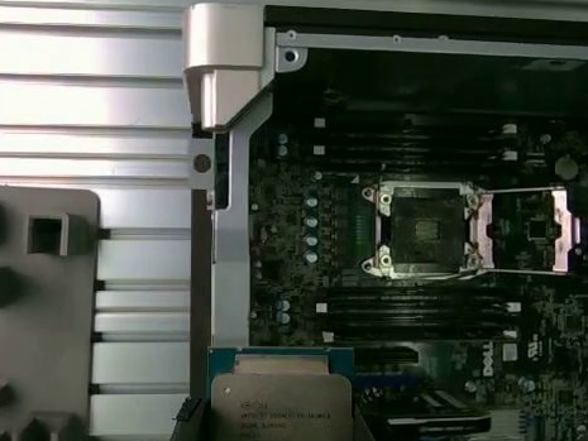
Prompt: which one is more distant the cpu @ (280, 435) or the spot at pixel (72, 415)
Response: the spot at pixel (72, 415)

